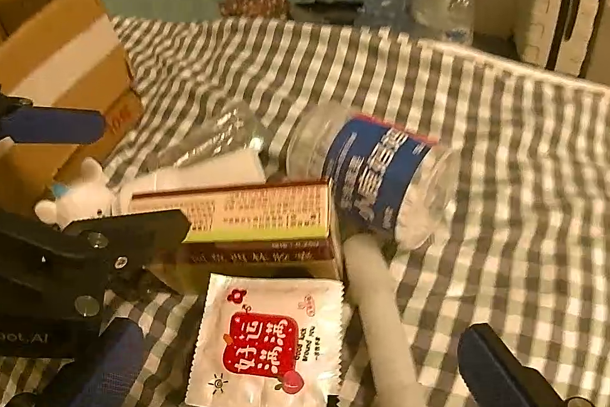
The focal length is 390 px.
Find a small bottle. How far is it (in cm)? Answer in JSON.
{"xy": [391, 177], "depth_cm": 18.1}
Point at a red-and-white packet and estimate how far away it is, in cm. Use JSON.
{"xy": [269, 335], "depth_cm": 15.1}
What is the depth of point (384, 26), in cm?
131.7
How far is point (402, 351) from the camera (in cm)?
17.4
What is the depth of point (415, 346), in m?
0.183
